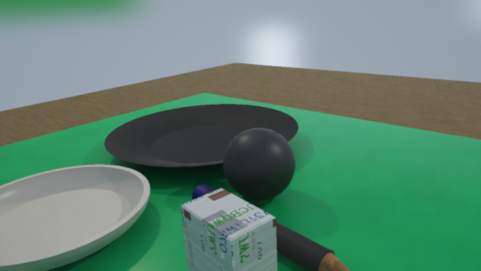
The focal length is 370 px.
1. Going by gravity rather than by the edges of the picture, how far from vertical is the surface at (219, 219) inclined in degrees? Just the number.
90
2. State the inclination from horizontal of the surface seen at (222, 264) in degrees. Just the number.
90
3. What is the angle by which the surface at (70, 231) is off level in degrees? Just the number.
0
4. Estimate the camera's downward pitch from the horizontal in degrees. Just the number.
19
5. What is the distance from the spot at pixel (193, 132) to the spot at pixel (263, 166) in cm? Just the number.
21
